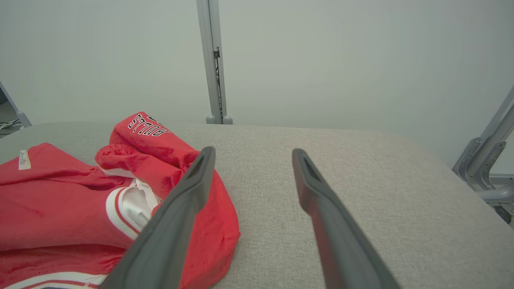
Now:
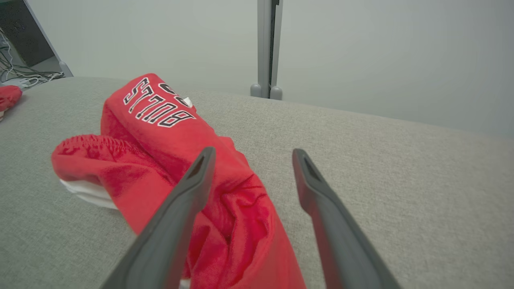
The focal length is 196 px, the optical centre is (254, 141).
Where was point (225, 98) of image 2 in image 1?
[185, 126]
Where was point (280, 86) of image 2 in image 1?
[229, 115]
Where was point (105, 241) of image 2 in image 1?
hidden
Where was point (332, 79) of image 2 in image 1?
[267, 106]
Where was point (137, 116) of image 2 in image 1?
[139, 133]
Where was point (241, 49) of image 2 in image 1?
[194, 89]
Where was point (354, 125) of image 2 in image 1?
[273, 133]
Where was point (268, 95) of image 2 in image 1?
[221, 122]
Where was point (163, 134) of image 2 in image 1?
[155, 139]
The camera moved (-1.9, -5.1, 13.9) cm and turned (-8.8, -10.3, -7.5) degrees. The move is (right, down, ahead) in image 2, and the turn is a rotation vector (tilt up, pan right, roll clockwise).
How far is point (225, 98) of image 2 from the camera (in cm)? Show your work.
Same point in image 1: (185, 126)
Lens distortion: small
With the camera's turn undone = (185, 126) rotated by (8.8, 10.3, 7.5) degrees = (226, 90)
Parallax in y = 90 - 98 = -8 px, too small to triangulate
Estimated depth: about 35.4 cm
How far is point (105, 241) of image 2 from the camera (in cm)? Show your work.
Same point in image 1: hidden, so can't triangulate
Estimated depth: about 15.7 cm
